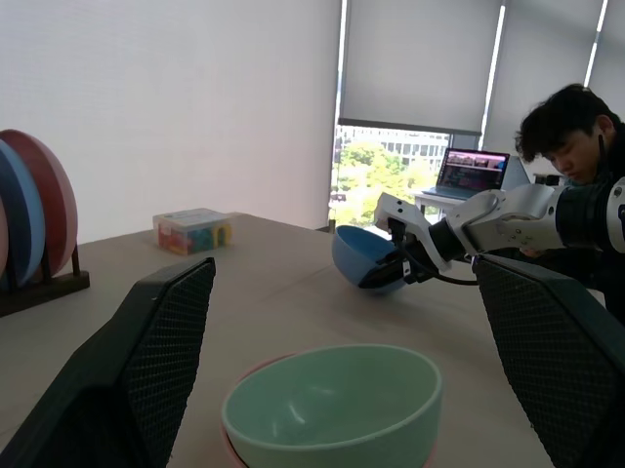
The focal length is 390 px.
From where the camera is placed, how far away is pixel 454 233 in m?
0.44

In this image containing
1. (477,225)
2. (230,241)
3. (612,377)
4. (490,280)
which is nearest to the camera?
(612,377)

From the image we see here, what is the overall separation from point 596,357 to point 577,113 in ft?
3.56

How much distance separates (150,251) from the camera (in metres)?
0.69

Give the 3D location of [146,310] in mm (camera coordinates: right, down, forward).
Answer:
(-29, 13, 68)

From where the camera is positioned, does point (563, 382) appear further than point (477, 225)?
No

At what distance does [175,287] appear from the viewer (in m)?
0.08

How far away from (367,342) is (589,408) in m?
0.36

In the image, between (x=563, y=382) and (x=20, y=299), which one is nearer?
(x=563, y=382)

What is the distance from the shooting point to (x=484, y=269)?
9.8cm

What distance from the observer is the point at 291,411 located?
10.97 inches

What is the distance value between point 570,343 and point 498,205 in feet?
1.21

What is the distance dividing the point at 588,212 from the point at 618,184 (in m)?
0.03

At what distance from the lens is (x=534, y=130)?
0.94m

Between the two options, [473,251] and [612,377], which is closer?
[612,377]

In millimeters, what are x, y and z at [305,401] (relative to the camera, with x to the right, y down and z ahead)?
(-5, 124, 286)

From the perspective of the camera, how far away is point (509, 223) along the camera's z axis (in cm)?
38.3

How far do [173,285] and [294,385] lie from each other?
235mm

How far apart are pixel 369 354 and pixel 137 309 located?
0.816ft

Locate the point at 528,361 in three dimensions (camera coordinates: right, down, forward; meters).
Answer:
(0.044, 0.025, 0.077)

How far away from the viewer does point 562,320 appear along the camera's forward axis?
6.7cm

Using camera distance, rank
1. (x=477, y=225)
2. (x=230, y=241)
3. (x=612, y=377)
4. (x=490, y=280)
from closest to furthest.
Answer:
(x=612, y=377) → (x=490, y=280) → (x=477, y=225) → (x=230, y=241)

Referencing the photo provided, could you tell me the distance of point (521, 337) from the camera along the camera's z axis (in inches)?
3.15
